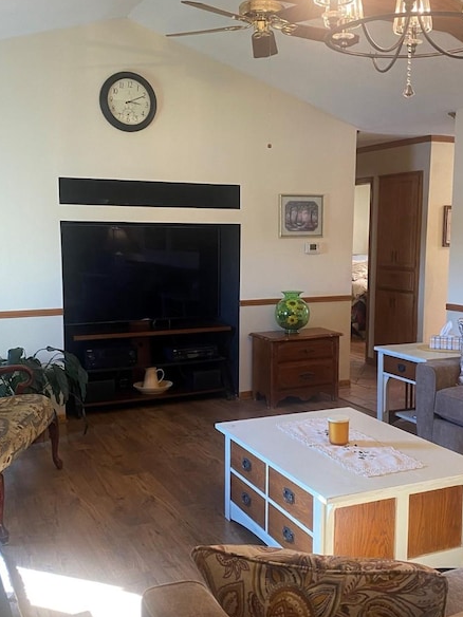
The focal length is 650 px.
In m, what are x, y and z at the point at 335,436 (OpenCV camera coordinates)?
(0.46, 0.57, 2.87)

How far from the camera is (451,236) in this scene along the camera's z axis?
16.7 ft

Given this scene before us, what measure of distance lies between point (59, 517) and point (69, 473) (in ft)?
1.99

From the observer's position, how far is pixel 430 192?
640cm

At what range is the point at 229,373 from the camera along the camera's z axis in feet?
18.2

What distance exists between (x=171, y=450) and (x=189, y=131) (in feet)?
8.18

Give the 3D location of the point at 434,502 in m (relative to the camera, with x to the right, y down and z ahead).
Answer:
(0.82, 0.78, 2.58)

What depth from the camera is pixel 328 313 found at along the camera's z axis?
5.86 m

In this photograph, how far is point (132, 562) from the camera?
2.81 m

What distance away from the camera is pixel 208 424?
4804 mm

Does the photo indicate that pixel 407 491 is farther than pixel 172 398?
No

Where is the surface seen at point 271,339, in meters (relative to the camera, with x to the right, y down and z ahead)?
(0.32, 0.25, 5.21)

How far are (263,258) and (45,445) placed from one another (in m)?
2.32

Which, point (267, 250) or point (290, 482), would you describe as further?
point (267, 250)

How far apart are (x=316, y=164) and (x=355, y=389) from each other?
6.79ft

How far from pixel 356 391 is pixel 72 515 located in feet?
10.6

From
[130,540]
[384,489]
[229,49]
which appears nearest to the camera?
[384,489]

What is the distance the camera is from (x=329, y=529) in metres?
2.41

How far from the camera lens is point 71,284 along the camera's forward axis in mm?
4950

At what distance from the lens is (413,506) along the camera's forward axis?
8.34 ft

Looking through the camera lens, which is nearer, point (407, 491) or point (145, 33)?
point (407, 491)

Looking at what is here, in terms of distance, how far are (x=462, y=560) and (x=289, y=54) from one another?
11.6 feet

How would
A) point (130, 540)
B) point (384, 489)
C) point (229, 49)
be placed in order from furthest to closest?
point (229, 49)
point (130, 540)
point (384, 489)
